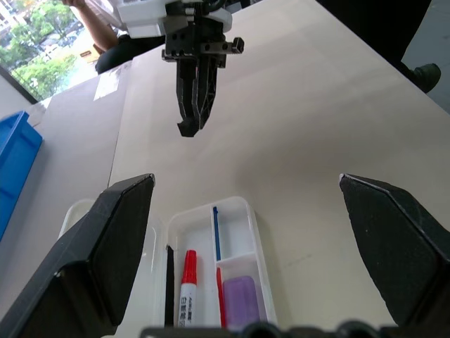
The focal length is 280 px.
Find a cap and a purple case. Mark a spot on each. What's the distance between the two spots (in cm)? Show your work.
Cap: pixel (190, 272), depth ~ 24.2 cm
Purple case: pixel (240, 290), depth ~ 21.5 cm
Offset across the image ~ 4.2 cm
Depth offset = 24.2 - 21.5 = 2.7 cm
Total distance = sqrt(offset across the image**2 + depth offset**2) = sqrt(4.2**2 + 2.7**2) = 5.0 cm
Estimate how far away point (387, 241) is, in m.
0.07
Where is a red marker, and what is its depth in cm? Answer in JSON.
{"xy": [186, 311], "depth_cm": 22.2}
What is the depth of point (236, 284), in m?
0.22
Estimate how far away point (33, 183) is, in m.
0.47
